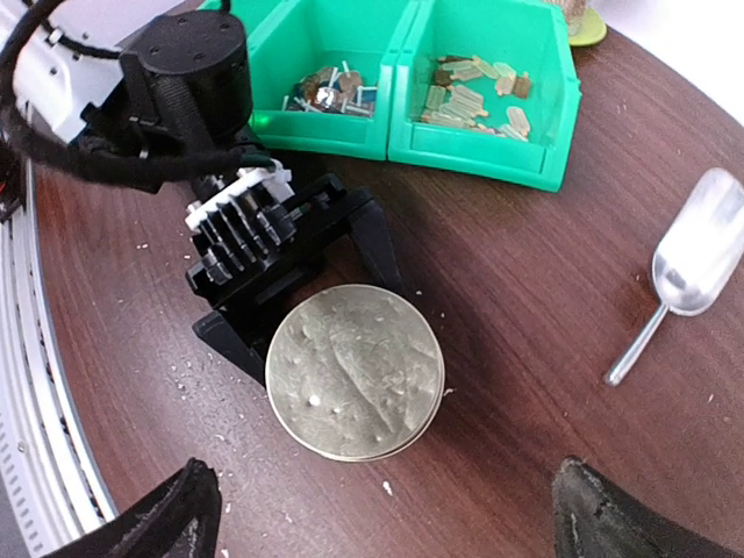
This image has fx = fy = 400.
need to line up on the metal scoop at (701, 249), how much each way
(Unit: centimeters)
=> 21.0 centimeters right, then 2.4 centimeters up
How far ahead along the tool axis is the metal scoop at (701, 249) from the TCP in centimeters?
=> 12.6 centimeters
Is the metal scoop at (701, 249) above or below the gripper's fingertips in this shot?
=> above
